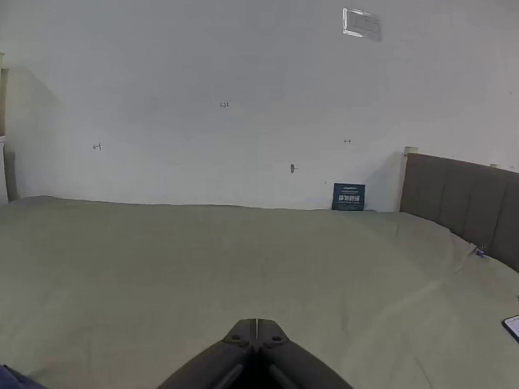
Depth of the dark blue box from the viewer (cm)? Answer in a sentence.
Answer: The camera is separated from the dark blue box by 133.0 cm.
